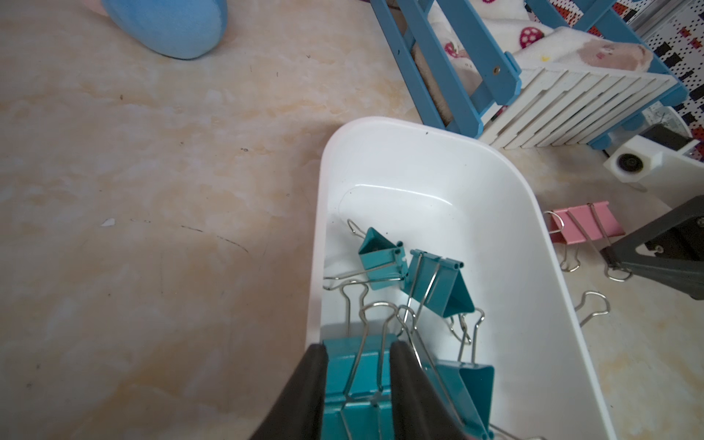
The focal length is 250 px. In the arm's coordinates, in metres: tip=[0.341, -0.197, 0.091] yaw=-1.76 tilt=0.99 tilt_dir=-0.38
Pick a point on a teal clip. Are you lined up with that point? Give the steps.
Teal clip: at (359, 381)
Spot straight below the gripper: (326, 357)
Error right in the picture ≈ 0.023 m
Error up in the picture ≈ -0.013 m
Picture right, in the arm's axes = (cos(yaw), sin(yaw)) = (cos(-1.76), sin(-1.76)) = (-0.188, -0.982)
Picture up, in the arm's axes = (-sin(yaw), cos(yaw)) = (0.982, -0.188)
Move = error right × picture right + error up × picture up = 0.023 × (-0.188, -0.982) + (-0.013) × (0.982, -0.188) = (-0.017, -0.020) m
Target = tip + move = (0.341, -0.197) + (-0.017, -0.020) = (0.324, -0.217) m
Distance to move = √((-0.017)² + (-0.020)²) = 0.026 m
Lined up (within 0.02 m)? 0.026 ≥ 0.02, so no
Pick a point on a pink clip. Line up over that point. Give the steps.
Pink clip: at (586, 227)
Spot straight below the gripper: (326, 357)
Error right in the picture ≈ 0.240 m
Error up in the picture ≈ 0.101 m
Picture right, in the arm's axes = (cos(yaw), sin(yaw)) = (cos(-1.76), sin(-1.76)) = (-0.188, -0.982)
Picture up, in the arm's axes = (-sin(yaw), cos(yaw)) = (0.982, -0.188)
Move = error right × picture right + error up × picture up = 0.240 × (-0.188, -0.982) + 0.101 × (0.982, -0.188) = (0.054, -0.255) m
Target = tip + move = (0.341, -0.197) + (0.054, -0.255) = (0.395, -0.452) m
Distance to move = √(0.054² + (-0.255)²) = 0.261 m
Lined up already (within 0.02 m)? 0.261 ≥ 0.02, so no
